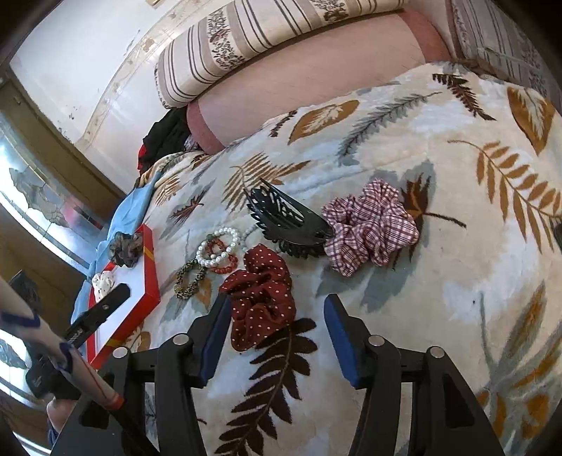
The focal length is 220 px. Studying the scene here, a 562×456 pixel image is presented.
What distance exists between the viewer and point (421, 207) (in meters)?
0.163

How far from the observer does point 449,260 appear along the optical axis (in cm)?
12.6

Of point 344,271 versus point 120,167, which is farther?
point 120,167

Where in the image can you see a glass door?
(39,207)

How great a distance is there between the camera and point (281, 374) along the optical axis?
0.146m

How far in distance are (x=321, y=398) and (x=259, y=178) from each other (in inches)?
12.10

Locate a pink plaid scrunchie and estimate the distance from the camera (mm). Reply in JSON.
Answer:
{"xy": [368, 228], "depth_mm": 150}

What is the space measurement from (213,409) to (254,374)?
0.193ft

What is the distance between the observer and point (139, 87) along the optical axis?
0.639 metres

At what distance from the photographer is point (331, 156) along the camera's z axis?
0.883 ft

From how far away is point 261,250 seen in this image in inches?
7.78

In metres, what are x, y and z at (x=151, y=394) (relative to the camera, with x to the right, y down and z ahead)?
(-0.160, 0.195, 0.187)

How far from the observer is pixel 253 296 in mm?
162

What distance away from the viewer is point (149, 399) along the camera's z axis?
0.184 meters

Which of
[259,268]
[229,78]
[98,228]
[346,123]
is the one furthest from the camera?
[98,228]

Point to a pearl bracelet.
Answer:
[218,247]

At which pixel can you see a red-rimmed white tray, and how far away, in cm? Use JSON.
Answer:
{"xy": [149, 277], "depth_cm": 31.4}

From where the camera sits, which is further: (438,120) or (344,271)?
(438,120)

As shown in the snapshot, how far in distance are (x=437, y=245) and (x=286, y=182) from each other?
0.202 meters

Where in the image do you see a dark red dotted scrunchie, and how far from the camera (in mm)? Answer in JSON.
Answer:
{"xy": [263, 295], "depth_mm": 160}

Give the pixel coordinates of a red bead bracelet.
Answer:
(225,268)

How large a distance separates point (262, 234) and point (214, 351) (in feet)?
0.601

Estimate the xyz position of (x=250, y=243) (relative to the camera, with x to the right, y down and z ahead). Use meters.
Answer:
(-0.033, 0.002, 0.258)
